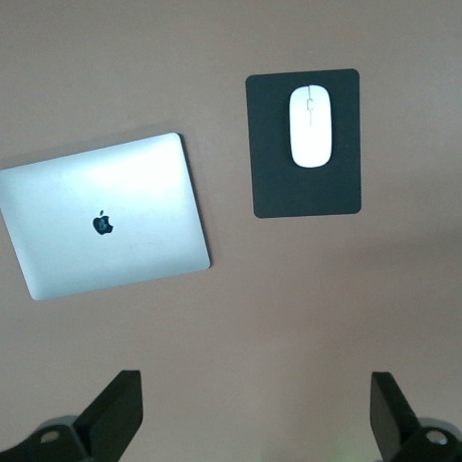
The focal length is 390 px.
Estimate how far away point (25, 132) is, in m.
0.586
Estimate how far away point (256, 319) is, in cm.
64.0
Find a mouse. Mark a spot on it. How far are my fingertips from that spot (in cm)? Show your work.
Where the fingertips would meet: pixel (255, 392), depth: about 16.4 cm
Mouse: pixel (308, 127), depth: about 55.2 cm
Forward = object depth - fingertip depth = 55.2 - 16.4 = 38.8 cm
Right of the fingertips: about 5.1 cm
Down from the fingertips: about -23.0 cm
Straight-line distance = sqrt(forward^2 + right^2 + down^2) = sqrt(38.8^2 + 5.1^2 + (-23.0)^2) = 45.4 cm
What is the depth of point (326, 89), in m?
0.562
